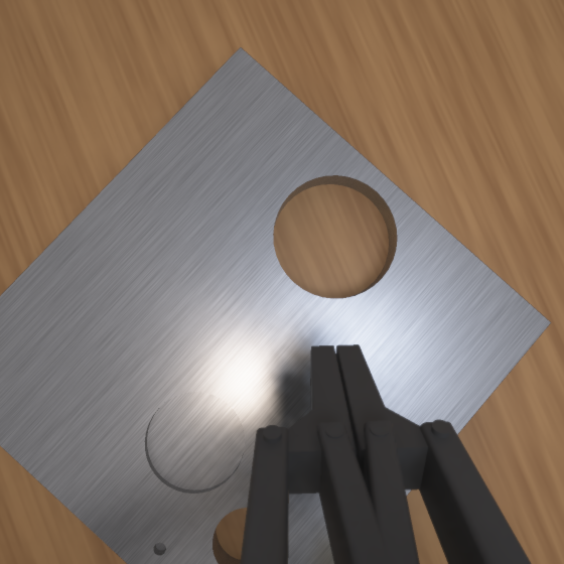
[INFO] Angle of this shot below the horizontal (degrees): 85
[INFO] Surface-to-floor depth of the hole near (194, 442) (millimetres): 3
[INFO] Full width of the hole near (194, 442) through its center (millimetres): 39
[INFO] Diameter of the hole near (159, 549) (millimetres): 5
